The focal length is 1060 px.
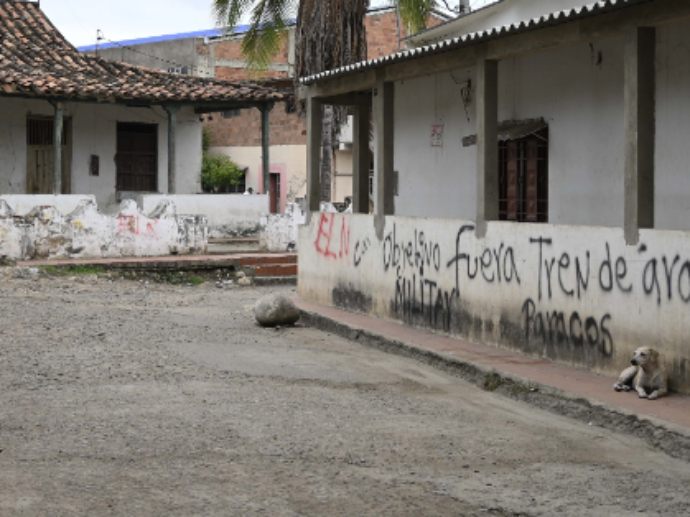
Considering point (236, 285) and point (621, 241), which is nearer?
point (621, 241)

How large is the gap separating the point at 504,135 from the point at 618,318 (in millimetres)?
3981

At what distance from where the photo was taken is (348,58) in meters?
21.5

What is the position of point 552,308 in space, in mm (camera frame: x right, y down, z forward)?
(1770, 428, 9132)

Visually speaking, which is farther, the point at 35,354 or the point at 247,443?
the point at 35,354

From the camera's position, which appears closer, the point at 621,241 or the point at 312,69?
the point at 621,241

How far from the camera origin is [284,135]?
116ft

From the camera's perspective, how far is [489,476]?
18.8 feet

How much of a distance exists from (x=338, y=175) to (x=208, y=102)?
10.8m

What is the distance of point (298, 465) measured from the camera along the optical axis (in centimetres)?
581

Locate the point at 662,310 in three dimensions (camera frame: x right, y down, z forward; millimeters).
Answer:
(2300, 375, 7765)

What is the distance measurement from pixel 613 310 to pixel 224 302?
8.33 metres

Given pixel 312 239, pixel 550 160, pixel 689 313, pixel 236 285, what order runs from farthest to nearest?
pixel 236 285 > pixel 312 239 > pixel 550 160 > pixel 689 313

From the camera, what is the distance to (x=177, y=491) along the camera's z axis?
519cm

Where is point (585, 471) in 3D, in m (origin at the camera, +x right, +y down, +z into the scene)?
(1.32, 1.17, 5.87)

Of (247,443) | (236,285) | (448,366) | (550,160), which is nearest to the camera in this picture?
(247,443)

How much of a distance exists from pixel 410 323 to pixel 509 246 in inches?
88.6

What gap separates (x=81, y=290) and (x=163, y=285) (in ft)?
7.84

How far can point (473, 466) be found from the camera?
19.5 feet

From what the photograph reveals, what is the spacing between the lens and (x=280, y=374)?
9.06m

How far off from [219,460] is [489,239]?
4.93 metres

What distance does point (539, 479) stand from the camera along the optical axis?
5672mm

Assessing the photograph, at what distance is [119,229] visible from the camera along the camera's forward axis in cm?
1959
